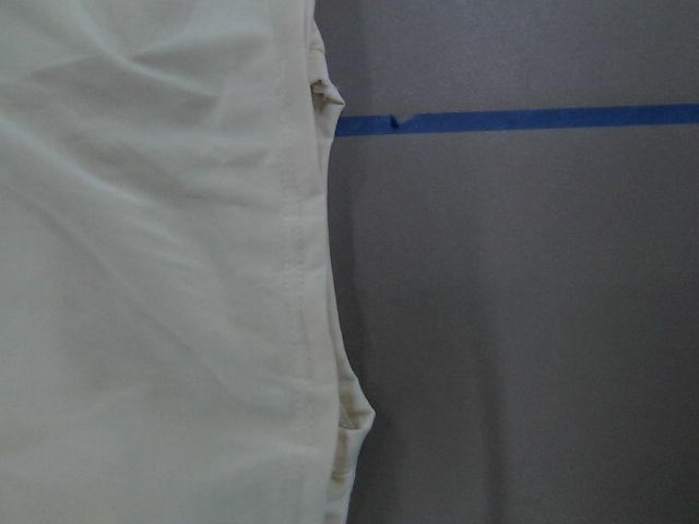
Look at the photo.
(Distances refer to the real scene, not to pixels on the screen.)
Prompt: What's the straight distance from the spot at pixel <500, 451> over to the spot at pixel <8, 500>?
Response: 22.0 cm

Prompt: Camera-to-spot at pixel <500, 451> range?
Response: 22.6 cm

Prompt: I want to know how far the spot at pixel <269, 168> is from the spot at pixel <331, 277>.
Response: 6.1 cm

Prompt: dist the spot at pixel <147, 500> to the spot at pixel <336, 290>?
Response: 12.5 cm

